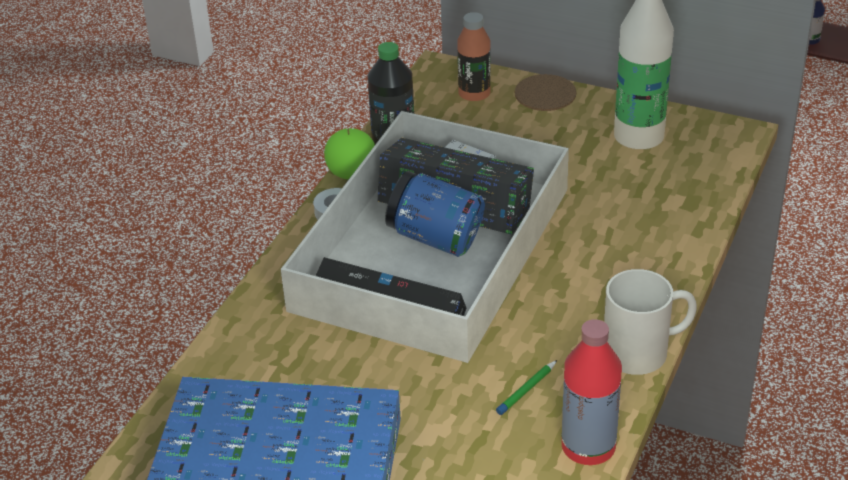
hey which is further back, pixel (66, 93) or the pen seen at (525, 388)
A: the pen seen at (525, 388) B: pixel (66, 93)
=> B: pixel (66, 93)
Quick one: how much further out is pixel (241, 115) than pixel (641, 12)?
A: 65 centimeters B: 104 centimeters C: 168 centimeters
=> C: 168 centimeters
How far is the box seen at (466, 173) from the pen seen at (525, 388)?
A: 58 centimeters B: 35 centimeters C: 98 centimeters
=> B: 35 centimeters
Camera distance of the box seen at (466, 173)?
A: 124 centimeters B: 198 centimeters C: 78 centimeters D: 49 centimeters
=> B: 198 centimeters
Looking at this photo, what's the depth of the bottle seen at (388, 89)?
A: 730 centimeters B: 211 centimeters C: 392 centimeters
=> B: 211 centimeters
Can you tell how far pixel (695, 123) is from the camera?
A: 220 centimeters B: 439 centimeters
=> A: 220 centimeters
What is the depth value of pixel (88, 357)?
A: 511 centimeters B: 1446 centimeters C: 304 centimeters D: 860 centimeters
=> C: 304 centimeters
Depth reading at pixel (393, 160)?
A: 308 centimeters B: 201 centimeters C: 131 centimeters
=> B: 201 centimeters
